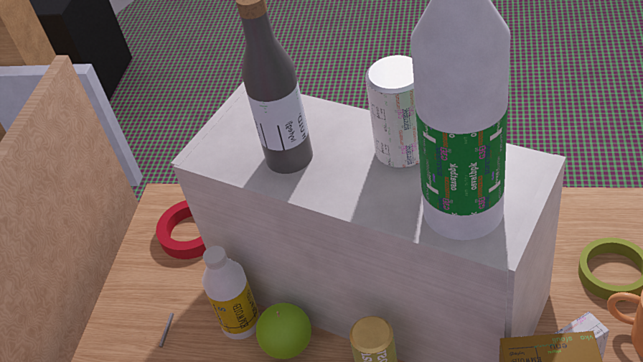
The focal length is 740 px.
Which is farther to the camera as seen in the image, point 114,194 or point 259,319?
point 114,194

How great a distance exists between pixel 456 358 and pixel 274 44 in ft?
1.482

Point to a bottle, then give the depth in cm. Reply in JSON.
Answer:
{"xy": [273, 93], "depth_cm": 82.0}

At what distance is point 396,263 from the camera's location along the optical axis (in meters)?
0.851

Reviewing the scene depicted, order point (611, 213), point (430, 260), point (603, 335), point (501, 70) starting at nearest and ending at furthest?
point (501, 70)
point (430, 260)
point (603, 335)
point (611, 213)

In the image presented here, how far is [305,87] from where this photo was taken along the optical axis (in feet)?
9.564

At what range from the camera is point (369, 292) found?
928mm

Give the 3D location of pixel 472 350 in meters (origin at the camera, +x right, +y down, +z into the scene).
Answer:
(0.184, 0.207, 0.903)

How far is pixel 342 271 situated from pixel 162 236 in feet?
1.318

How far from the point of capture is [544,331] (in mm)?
1011

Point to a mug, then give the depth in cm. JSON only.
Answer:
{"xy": [628, 319], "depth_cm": 97.7}

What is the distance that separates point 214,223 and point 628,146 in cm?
185.3

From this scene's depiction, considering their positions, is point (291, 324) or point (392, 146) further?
point (291, 324)

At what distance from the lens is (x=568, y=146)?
248.6 cm

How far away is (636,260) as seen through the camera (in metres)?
1.060

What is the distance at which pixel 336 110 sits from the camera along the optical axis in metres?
0.979

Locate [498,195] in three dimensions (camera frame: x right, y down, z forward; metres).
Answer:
(0.183, 0.015, 0.769)

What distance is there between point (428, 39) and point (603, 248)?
1.911 ft

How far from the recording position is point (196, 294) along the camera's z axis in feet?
3.754
